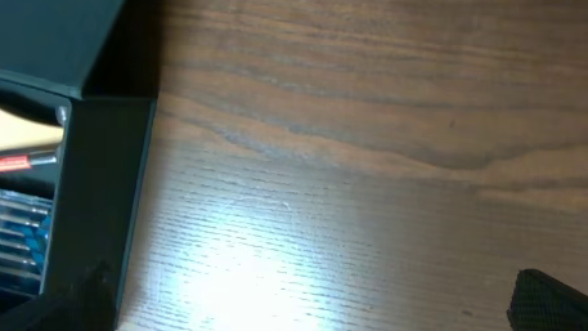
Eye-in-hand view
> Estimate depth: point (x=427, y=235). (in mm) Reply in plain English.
From the viewpoint of this photo, point (x=427, y=235) is 270 mm away.
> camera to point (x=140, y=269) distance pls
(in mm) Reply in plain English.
The depth of point (x=140, y=269) is 309 mm.
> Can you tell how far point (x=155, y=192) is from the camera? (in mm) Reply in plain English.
Looking through the camera, point (x=155, y=192) is about 297 mm away.
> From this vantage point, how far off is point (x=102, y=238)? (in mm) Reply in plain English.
The image puts point (x=102, y=238) at a depth of 269 mm.
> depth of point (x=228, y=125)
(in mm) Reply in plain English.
The distance between the lens and point (x=228, y=125) is 280 mm.
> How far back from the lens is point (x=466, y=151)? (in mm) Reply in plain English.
In this image, the depth of point (x=466, y=151) is roughly 258 mm.
